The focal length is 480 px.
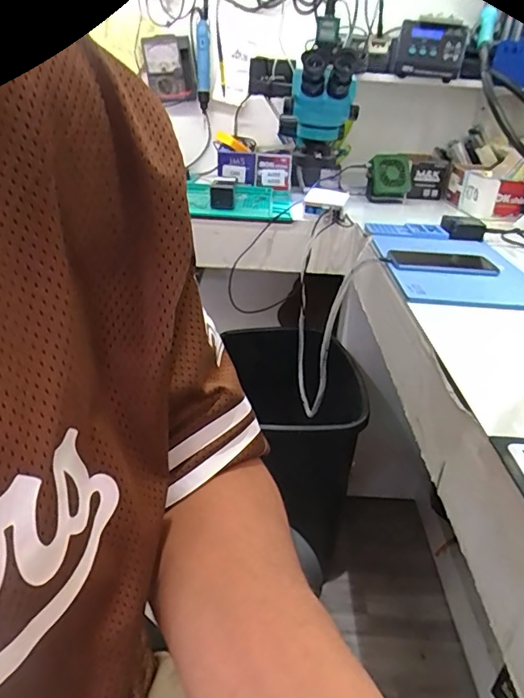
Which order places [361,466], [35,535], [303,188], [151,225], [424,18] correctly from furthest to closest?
1. [361,466]
2. [303,188]
3. [424,18]
4. [151,225]
5. [35,535]

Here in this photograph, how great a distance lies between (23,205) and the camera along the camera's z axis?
0.167 metres

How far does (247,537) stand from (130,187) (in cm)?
17.0

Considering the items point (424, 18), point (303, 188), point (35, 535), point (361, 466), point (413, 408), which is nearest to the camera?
point (35, 535)

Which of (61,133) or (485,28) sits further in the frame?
(485,28)

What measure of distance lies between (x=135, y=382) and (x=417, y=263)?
623 mm

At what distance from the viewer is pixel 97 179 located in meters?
0.190

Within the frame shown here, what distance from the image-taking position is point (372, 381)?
1180mm

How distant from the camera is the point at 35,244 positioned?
168mm

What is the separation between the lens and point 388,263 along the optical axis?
738 millimetres

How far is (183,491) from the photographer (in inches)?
10.84

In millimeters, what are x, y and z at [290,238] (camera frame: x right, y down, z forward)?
(57, -220, 967)

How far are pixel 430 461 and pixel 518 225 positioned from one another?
649 mm

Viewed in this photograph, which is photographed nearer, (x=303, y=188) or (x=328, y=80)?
(x=328, y=80)

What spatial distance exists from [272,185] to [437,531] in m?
0.927

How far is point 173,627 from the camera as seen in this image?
9.02 inches

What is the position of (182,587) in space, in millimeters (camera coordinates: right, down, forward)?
(-39, 116, 235)

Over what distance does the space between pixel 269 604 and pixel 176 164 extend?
18.4 cm

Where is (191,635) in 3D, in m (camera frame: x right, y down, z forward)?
(-0.031, 0.125, 0.211)

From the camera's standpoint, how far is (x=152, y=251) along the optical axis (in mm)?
198

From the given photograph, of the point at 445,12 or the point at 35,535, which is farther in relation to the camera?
the point at 445,12

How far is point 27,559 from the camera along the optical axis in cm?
16.2

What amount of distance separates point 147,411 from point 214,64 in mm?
1098
